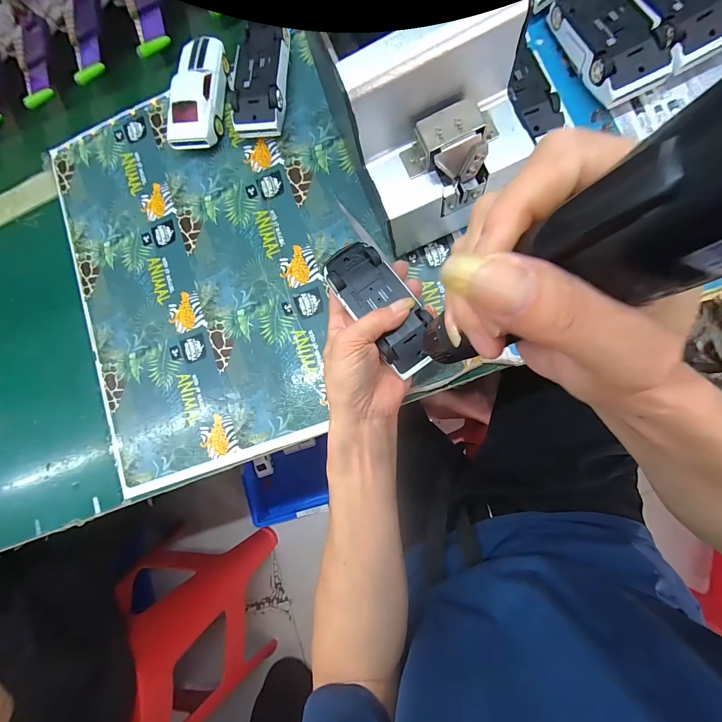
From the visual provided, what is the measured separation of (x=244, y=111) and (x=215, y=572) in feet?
3.322

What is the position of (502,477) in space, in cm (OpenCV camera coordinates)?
(18.0, 14.7, 43.0)

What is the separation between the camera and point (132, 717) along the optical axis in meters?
0.604

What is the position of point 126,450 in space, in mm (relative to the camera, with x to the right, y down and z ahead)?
(-264, 101, 382)

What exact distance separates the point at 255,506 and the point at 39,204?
2.997 feet

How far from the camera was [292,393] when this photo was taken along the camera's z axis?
356 millimetres

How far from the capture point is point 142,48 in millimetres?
396

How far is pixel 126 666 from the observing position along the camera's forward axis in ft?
1.986

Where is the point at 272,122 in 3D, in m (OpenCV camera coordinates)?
(-0.093, -0.252, 0.358)

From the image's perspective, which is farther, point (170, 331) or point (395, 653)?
point (170, 331)

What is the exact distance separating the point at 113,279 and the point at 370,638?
47.0 centimetres

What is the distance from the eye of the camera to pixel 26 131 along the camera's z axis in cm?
48.8

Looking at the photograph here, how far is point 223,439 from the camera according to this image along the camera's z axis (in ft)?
1.188

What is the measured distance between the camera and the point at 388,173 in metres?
0.274

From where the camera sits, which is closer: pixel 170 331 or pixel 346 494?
pixel 346 494

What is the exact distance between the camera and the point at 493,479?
43.5cm

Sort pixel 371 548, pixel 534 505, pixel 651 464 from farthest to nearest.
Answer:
pixel 534 505 > pixel 371 548 > pixel 651 464

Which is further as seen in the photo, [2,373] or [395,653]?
[2,373]

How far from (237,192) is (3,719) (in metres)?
0.657

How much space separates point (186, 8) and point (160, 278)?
397 mm

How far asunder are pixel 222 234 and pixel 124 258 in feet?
0.422

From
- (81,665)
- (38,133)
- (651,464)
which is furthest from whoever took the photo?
(81,665)

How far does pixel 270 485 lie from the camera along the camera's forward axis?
1.111m
